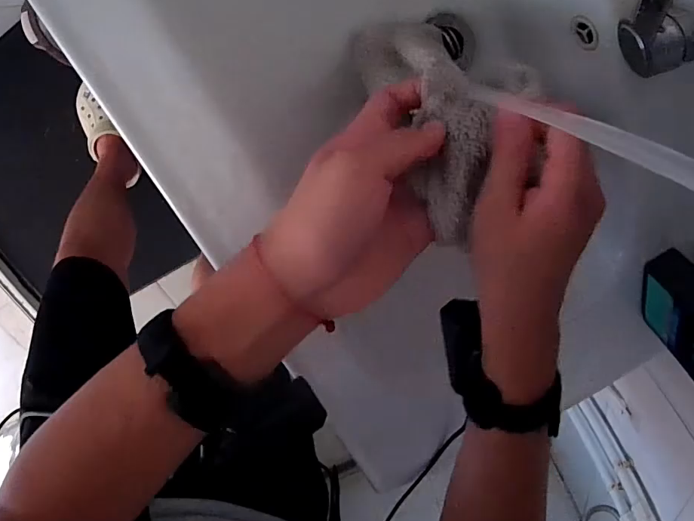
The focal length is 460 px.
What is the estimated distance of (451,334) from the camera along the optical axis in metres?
0.32

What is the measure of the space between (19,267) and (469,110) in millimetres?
1347

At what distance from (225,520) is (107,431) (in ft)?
0.75

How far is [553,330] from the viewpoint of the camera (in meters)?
0.26

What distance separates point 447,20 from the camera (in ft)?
1.31

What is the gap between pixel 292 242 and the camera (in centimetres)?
21.5

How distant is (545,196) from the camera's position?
222mm

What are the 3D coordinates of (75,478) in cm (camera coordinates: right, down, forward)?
(-14.7, 11.9, 20.2)

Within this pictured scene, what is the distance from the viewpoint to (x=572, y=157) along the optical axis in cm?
22.0

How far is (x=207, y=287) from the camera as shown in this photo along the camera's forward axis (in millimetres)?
227

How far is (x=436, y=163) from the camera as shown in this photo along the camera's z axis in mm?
240

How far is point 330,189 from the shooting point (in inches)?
8.18

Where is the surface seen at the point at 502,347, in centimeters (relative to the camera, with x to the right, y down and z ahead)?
(9.3, 4.8, 25.9)

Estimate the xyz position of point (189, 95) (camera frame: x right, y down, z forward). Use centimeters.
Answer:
(-9.0, -10.1, 25.4)
